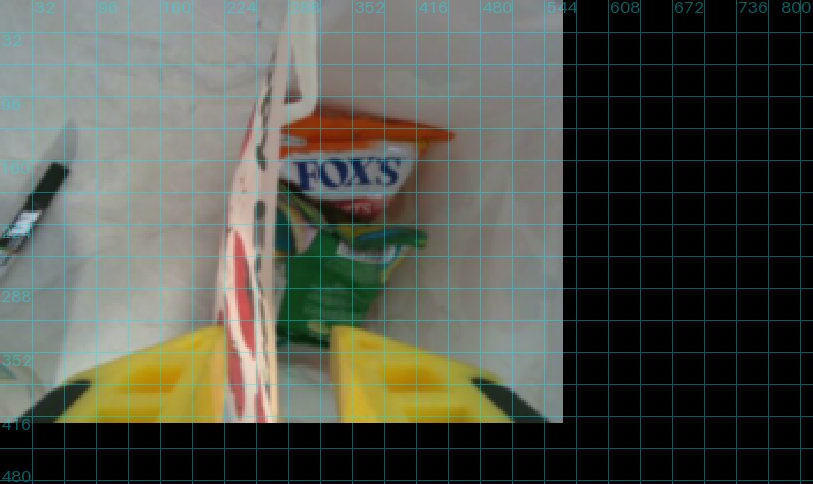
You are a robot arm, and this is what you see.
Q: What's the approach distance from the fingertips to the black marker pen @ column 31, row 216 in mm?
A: 187
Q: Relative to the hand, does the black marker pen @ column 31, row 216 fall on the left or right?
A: left
